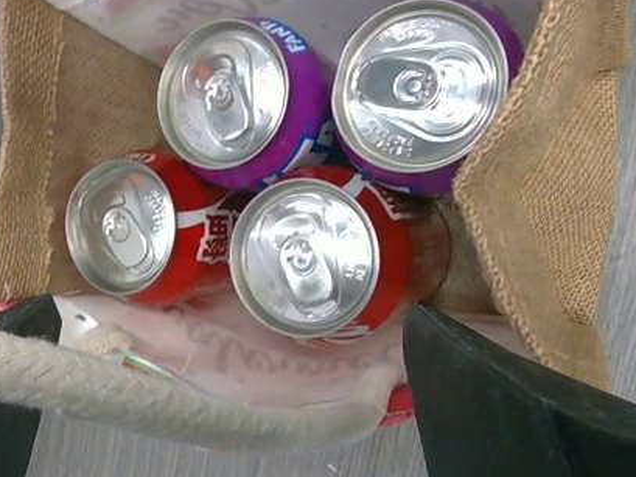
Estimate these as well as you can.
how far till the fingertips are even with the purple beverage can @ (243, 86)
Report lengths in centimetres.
The purple beverage can @ (243, 86): 9.9 cm.

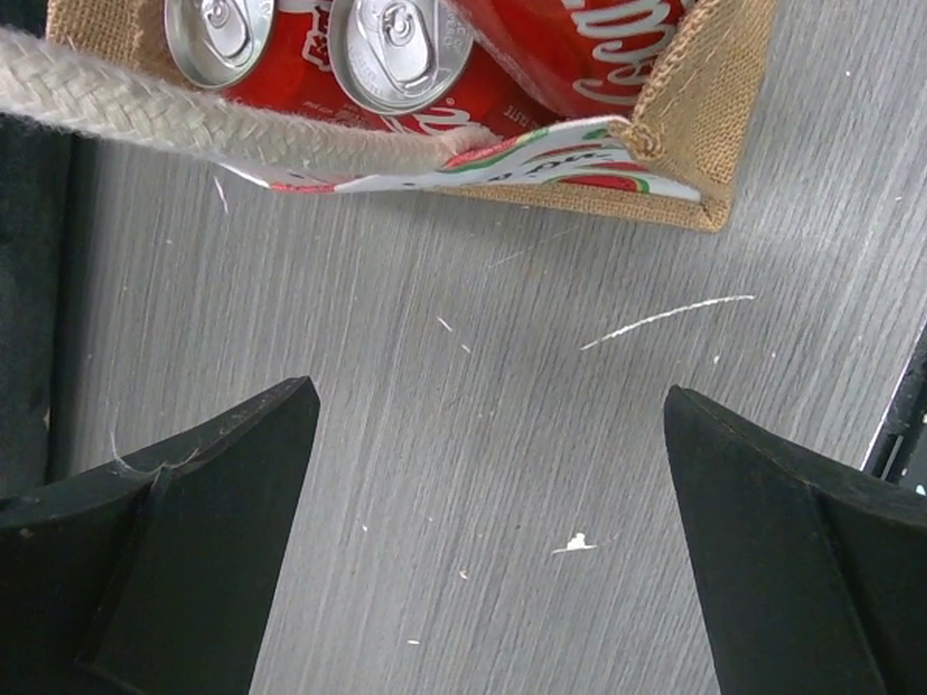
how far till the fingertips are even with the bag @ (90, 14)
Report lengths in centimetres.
The bag @ (90, 14): 12.4 cm.

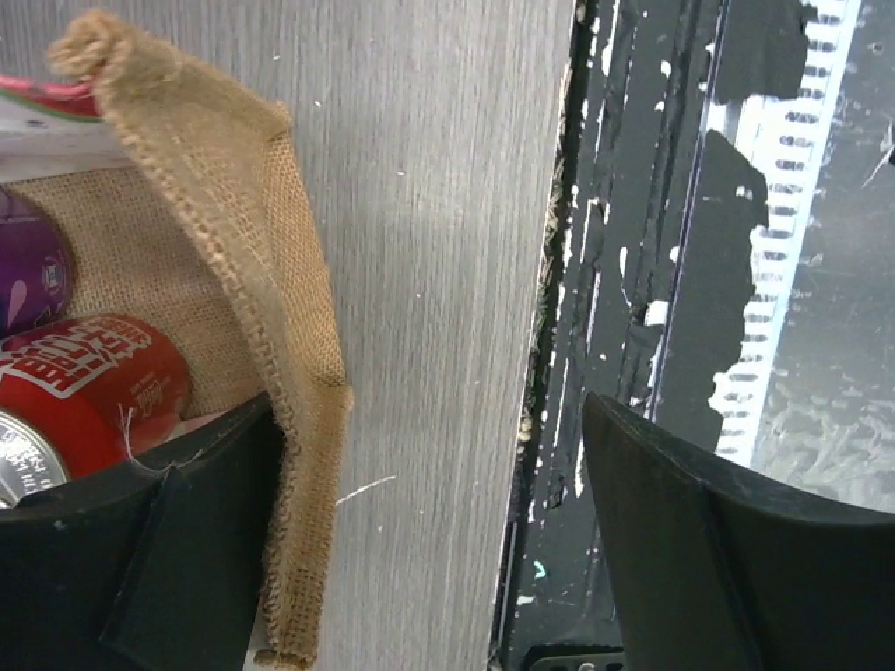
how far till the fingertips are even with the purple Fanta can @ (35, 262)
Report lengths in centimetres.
The purple Fanta can @ (35, 262): 6.1 cm.

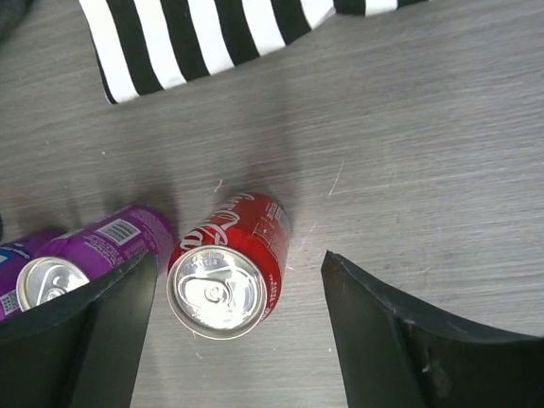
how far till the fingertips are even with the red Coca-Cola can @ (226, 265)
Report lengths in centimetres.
The red Coca-Cola can @ (226, 265): 2.0 cm.

